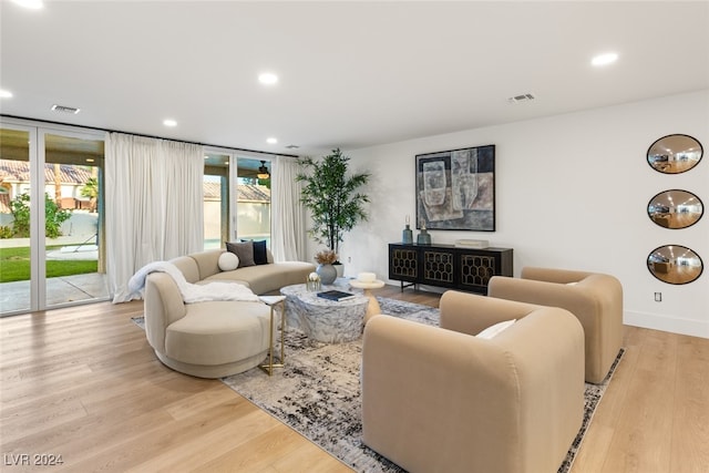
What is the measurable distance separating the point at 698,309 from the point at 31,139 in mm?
7955

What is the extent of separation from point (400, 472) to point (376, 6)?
2538 mm

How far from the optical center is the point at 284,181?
7090 millimetres

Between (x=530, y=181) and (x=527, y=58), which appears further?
(x=530, y=181)

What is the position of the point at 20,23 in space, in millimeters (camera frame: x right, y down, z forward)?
(-2148, -1368, 2262)

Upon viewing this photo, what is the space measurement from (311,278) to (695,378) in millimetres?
3328

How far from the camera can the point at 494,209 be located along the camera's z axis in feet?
16.3

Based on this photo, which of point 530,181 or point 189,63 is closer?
point 189,63

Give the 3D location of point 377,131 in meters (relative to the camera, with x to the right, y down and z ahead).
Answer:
(0.34, -1.55, 5.19)

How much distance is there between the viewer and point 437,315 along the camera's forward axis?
4297 millimetres

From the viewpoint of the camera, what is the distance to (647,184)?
3.83 m

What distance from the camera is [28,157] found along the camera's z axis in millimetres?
4484

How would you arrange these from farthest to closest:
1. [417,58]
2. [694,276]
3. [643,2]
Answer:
1. [694,276]
2. [417,58]
3. [643,2]

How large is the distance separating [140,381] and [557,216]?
4751mm

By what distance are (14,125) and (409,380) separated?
5.62 meters

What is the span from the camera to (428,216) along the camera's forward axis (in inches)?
220

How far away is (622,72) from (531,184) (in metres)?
1.74

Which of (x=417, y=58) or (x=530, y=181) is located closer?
(x=417, y=58)

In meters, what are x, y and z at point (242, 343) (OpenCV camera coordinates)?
(-0.87, 0.83, 2.71)

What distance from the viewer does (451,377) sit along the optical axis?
1.44m

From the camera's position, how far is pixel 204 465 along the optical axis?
176cm

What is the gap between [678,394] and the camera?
243 cm

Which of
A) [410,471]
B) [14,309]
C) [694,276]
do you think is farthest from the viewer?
[14,309]
